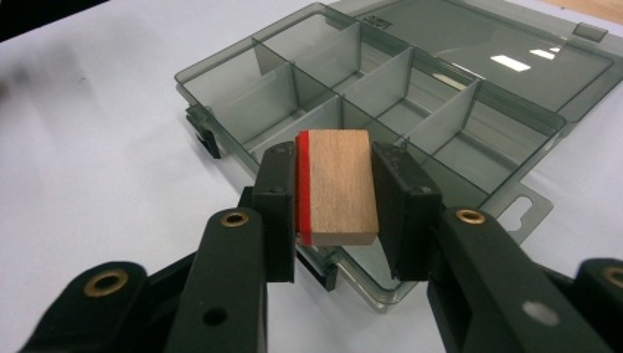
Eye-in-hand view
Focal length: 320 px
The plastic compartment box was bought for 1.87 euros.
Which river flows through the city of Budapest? The Danube
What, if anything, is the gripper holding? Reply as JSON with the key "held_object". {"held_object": "wooden block"}
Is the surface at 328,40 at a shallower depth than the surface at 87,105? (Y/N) Y
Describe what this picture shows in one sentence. A black robotic gripper holds a small wooden block with a red side above an open, see-through compartment box on a white surface.
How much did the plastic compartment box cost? The plastic compartment box cost 1.87 euros.
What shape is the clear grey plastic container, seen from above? Rectangular
